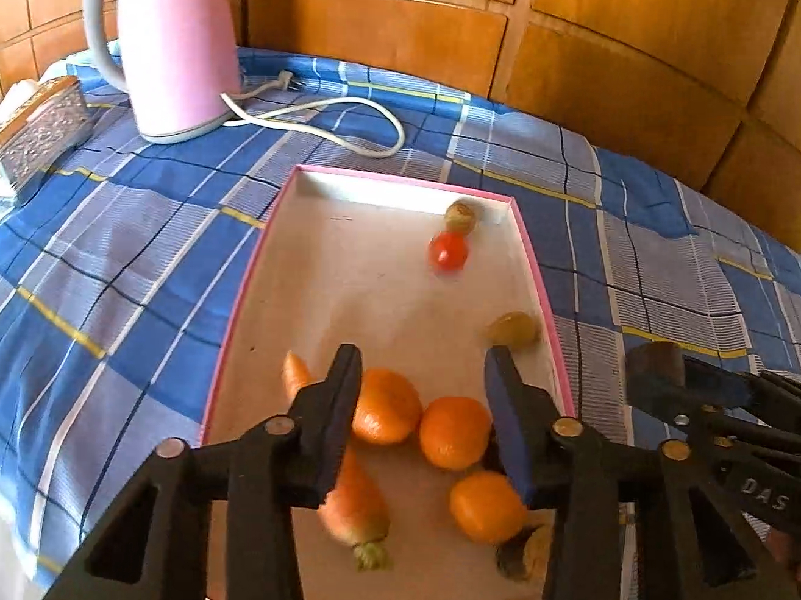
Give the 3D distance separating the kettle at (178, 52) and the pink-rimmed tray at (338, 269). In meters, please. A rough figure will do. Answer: ~0.29m
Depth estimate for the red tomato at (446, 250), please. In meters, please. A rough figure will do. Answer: ~0.27m
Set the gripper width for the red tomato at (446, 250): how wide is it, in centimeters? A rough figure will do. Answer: ~3cm
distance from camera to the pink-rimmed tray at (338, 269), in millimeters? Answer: ~259mm
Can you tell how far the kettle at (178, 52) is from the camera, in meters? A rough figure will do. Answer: ~0.28m
